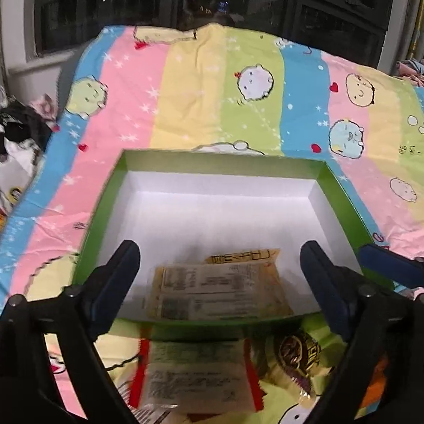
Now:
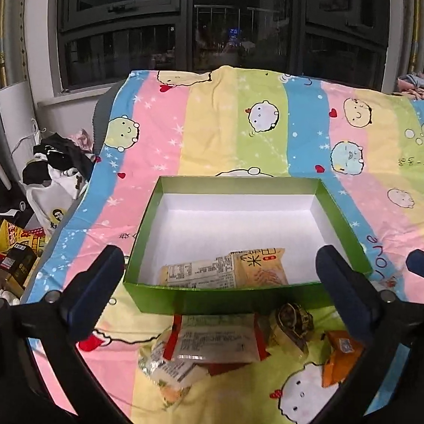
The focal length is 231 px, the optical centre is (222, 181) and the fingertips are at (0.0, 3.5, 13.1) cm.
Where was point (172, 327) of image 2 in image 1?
[138, 357]
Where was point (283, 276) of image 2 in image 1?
[281, 292]
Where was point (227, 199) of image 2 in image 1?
[208, 180]
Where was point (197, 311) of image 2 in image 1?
[169, 338]
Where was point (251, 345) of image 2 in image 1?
[243, 389]
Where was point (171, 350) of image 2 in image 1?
[137, 395]
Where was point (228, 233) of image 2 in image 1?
[208, 224]
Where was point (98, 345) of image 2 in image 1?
[53, 372]
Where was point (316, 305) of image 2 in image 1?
[317, 325]
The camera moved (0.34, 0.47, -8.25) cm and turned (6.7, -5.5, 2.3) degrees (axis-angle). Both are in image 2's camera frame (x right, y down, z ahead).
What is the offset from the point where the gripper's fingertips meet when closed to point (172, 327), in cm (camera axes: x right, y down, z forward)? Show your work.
Same point in image 1: (138, 357)
Lens distortion: too large to triangulate
Estimated depth ≈ 20.5 cm
Right of the camera ≈ -5.3 cm
Down from the camera ≈ 15.4 cm
Offset = (right, down, depth) - fingertips = (-5.3, 15.4, 20.5) - (0.0, 3.5, 13.1) = (-5.3, 11.9, 7.4) cm
Is that point where the fingertips would close? no
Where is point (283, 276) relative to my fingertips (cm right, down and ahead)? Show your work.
Same point in image 1: (281, 292)
Lens distortion: large, but it has little effect on this depth
With the camera's turn undone = (281, 292) rotated by (-6.7, 5.5, -2.3) degrees = (316, 329)
Disparity in y = 329 - 276 = 53 px
Pixels from centre = 329 - 181 = 148 px
Depth = (focal length × move down - pixels from centre × move ahead) / disparity = (231 × 0.47 - 148 × (-8.25)) / 53 = (108.57 - (-1221)) / 53 = 1329.57 / 53 = 25.1 cm
Right of the camera ≈ 7.2 cm
Down from the camera ≈ 11.2 cm
Offset = (right, down, depth) - fingertips = (7.2, 11.2, 25.1) - (0.0, 3.5, 13.1) = (7.2, 7.7, 12.0) cm
Is that point where the fingertips would close? no
